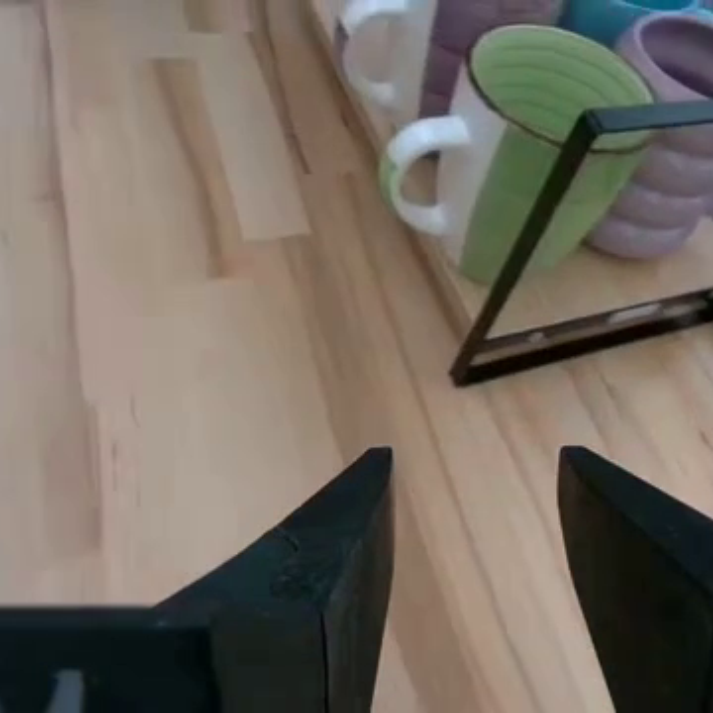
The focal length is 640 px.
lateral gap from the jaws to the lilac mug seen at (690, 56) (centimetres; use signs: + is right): +13
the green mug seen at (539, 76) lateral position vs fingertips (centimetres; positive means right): +4
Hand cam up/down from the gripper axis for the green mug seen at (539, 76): up
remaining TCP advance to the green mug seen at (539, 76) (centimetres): 23
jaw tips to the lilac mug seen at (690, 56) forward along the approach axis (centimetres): 27
